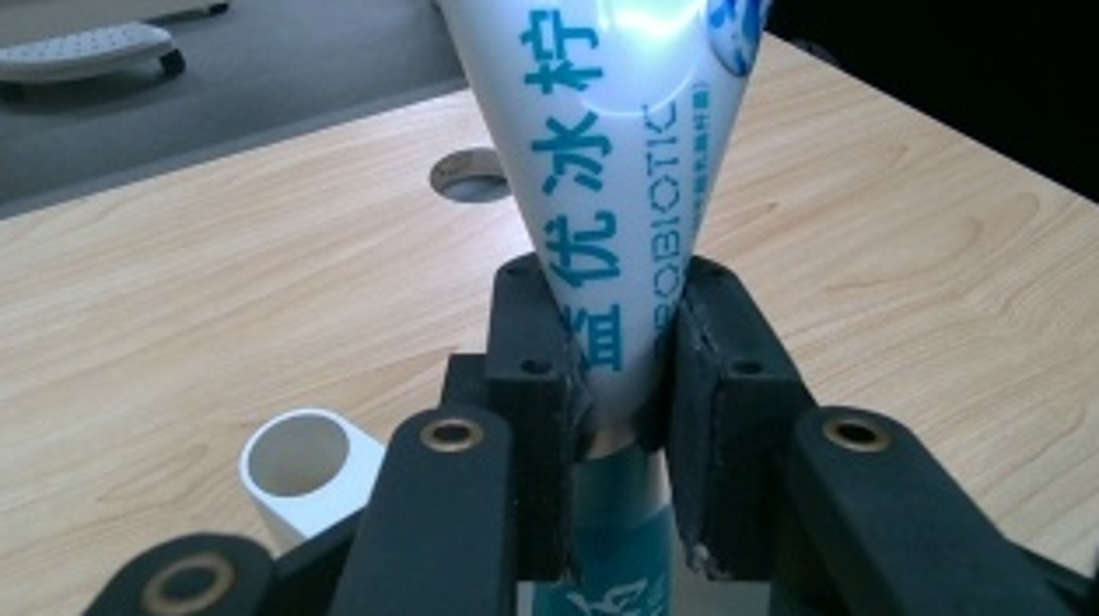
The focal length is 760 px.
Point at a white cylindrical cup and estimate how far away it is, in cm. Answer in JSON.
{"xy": [313, 456], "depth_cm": 15.3}
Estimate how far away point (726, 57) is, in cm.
7.6
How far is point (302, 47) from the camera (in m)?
1.825
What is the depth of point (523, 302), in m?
0.092
